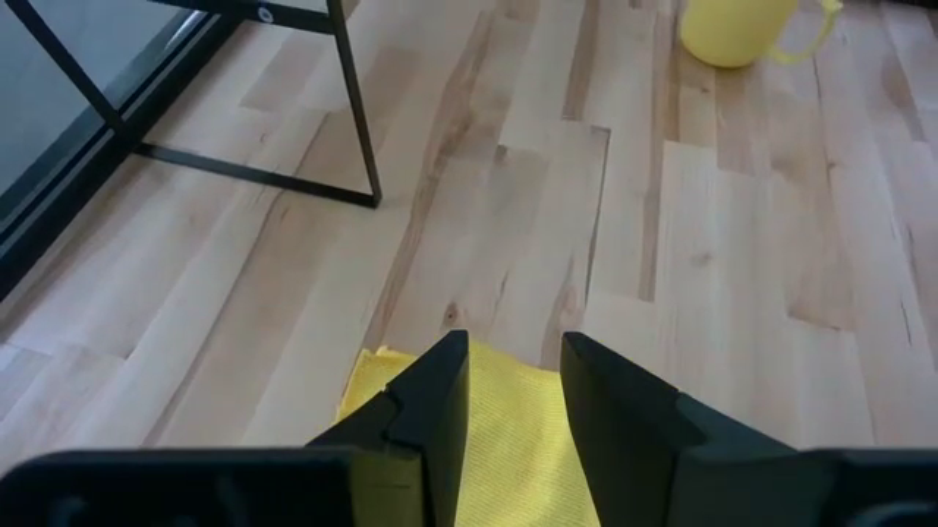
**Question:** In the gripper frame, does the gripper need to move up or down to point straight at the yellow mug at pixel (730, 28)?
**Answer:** up

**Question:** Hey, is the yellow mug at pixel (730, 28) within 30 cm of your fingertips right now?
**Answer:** no

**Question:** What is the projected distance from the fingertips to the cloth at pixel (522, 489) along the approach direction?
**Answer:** 92 mm

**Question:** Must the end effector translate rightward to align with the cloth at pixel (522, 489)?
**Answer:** yes

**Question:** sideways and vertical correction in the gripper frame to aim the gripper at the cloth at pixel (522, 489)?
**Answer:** 15 mm to the right and 134 mm down

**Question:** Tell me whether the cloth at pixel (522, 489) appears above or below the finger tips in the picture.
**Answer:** below

